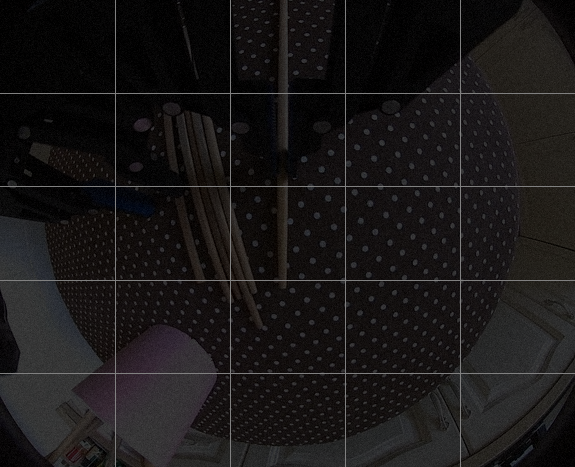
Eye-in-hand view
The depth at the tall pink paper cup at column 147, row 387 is 91 millimetres.
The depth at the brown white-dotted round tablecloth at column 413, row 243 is 123 millimetres.
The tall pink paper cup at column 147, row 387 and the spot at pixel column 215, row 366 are 73 millimetres apart.
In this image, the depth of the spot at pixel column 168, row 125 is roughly 130 millimetres.
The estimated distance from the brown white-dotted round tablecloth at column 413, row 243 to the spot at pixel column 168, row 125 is 184 millimetres.
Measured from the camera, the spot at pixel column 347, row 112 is 69 millimetres away.
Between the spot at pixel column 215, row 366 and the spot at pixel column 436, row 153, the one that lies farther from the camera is the spot at pixel column 215, row 366.
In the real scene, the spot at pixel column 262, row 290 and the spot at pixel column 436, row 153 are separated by 147 millimetres, point to point.
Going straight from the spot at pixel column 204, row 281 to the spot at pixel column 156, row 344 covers 69 millimetres.
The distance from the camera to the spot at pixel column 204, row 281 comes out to 144 millimetres.
